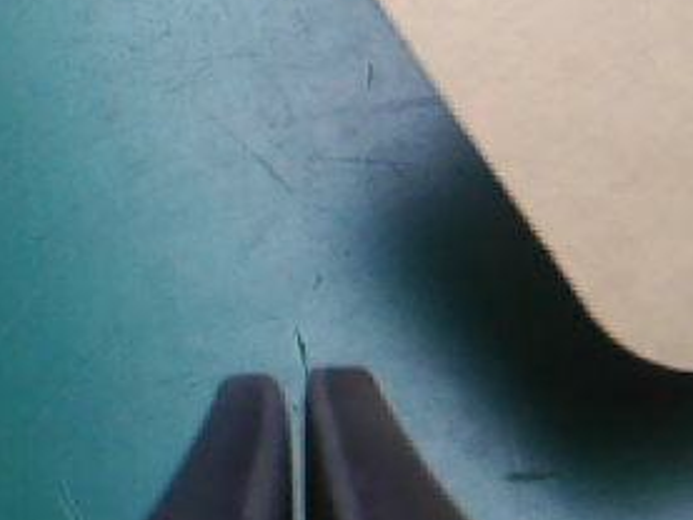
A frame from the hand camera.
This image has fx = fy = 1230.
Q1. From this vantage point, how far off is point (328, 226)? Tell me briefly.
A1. Estimated at 258 mm.

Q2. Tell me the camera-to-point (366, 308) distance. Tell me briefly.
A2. Looks like 250 mm.

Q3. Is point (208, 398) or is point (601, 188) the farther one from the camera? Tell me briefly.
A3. Point (208, 398) lies farther out.

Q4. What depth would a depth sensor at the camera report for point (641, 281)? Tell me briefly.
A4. It's about 181 mm away.

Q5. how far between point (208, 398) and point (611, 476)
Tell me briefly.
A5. approx 77 mm

